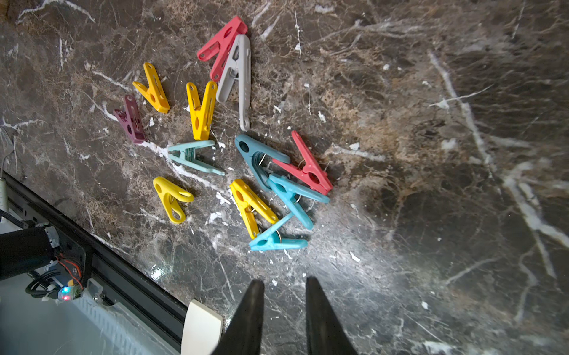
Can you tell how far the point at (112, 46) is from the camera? approx. 26.0 centimeters
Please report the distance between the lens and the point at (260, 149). approx. 17.4 centimeters
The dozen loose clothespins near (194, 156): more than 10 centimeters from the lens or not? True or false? true
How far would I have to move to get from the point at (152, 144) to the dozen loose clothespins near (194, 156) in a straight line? approx. 7.6 centimeters
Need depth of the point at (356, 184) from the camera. approx. 16.3 centimeters
